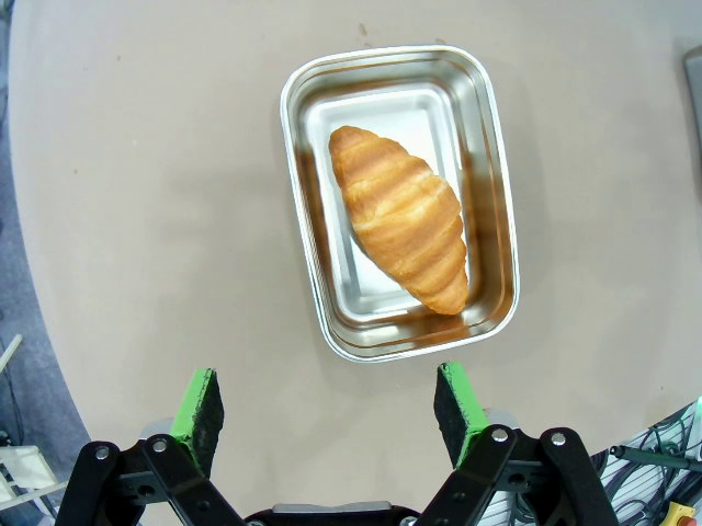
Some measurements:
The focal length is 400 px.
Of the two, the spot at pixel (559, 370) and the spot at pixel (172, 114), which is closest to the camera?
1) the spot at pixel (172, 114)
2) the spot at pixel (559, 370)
1
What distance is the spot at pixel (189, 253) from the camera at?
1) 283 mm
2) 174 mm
1
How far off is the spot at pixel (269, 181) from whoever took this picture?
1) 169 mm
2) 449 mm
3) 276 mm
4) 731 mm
3
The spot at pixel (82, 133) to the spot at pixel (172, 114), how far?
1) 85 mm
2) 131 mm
1
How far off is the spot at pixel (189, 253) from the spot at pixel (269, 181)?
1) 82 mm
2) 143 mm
1
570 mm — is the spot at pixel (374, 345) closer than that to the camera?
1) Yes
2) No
1
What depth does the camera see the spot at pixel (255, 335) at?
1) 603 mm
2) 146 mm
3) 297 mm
3
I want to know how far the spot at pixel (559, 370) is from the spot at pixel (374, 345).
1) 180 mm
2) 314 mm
1
